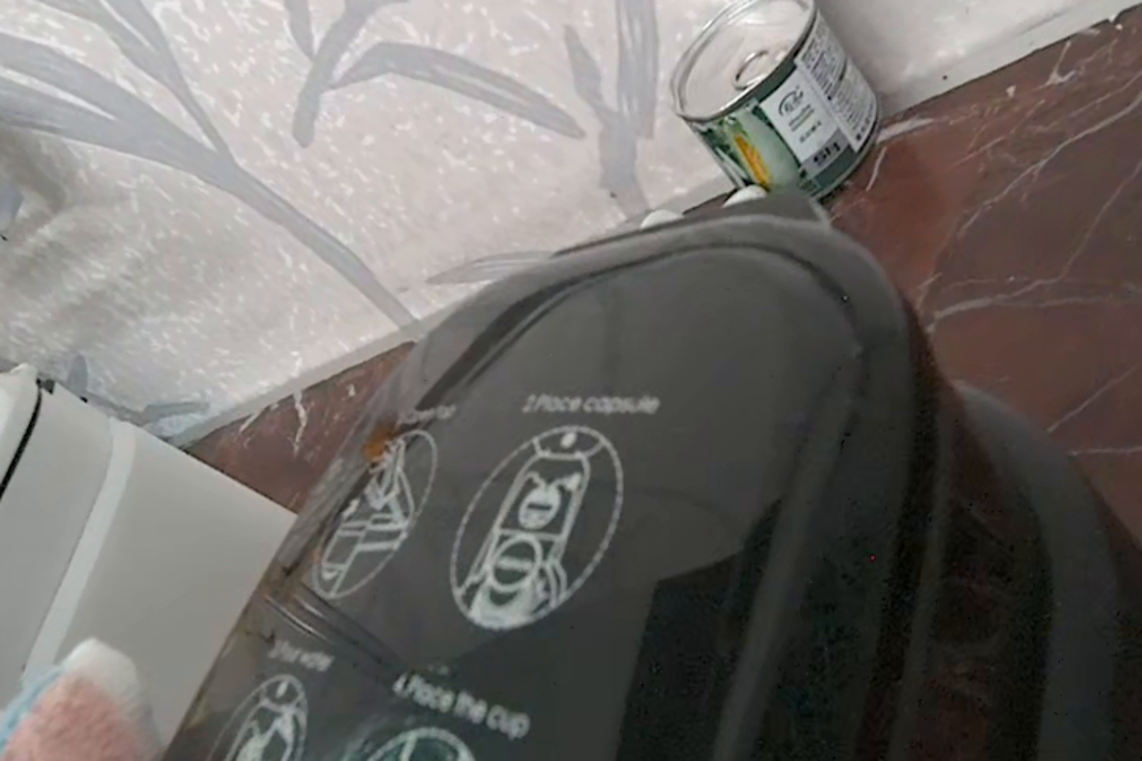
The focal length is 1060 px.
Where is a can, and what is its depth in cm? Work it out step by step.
Pixel: (774, 93)
Edges: (714, 17), (845, 178)
Apparent span = √((845 − 714)² + (178 − 17)²) = 208 px
Real span ≈ 9.4 cm
Depth = focal length × real span / apparent span = 1060 × 9.4 / 208 = 47.9 cm
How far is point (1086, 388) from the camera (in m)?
0.35
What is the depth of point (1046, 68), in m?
0.43
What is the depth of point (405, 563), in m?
0.13
